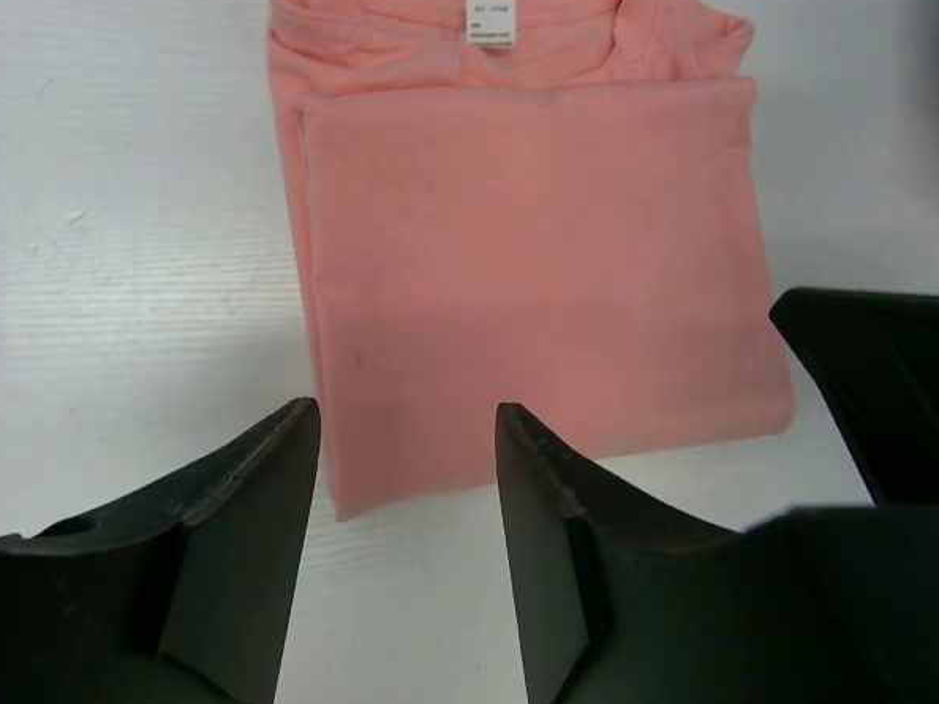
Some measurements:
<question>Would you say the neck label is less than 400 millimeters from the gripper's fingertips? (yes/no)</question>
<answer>yes</answer>
